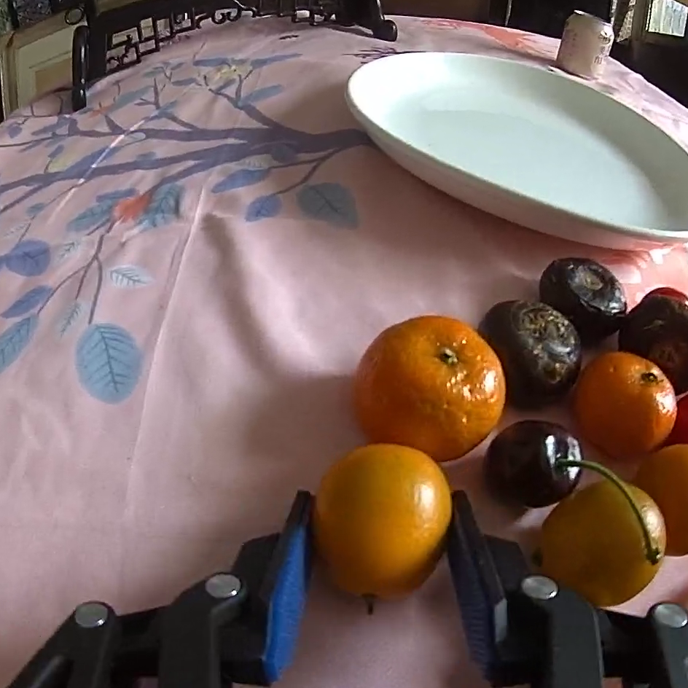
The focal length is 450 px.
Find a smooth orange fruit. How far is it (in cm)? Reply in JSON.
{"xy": [429, 381], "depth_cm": 11.9}
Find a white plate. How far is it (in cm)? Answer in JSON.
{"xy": [526, 144], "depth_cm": 26.0}
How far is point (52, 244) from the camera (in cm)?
19.1
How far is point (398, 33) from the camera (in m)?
0.460
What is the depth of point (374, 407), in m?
0.123
